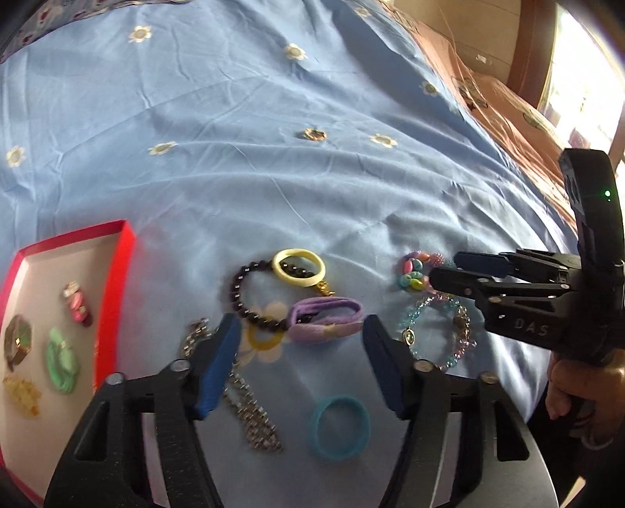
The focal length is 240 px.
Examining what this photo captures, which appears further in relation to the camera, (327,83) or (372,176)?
(327,83)

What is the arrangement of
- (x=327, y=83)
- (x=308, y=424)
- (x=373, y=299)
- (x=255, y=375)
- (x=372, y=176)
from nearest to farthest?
(x=308, y=424) < (x=255, y=375) < (x=373, y=299) < (x=372, y=176) < (x=327, y=83)

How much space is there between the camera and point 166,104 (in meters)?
0.303

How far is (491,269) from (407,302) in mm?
85

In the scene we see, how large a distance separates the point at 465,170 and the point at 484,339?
10.58 inches

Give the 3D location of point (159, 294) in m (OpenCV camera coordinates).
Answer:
(-0.111, 0.030, 0.165)

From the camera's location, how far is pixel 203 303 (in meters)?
0.165

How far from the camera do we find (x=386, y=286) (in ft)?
0.568

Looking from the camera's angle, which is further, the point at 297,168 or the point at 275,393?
the point at 297,168

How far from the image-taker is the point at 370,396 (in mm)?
122

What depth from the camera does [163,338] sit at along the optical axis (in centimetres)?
14.5

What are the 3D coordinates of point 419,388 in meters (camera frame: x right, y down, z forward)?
(0.039, 0.043, 0.063)

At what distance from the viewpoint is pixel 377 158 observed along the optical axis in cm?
26.3

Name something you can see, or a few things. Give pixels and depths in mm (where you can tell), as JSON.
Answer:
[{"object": "soft purple hair tie", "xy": [326, 322]}, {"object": "blue flowered bedsheet", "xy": [274, 168], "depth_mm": 251}, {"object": "red-rimmed cardboard tray", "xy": [122, 272], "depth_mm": 165}]

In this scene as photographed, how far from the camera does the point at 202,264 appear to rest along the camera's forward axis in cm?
18.5

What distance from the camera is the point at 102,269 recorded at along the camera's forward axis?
17.3 centimetres

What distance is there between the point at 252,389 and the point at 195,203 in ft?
0.574

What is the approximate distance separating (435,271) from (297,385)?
0.404 ft
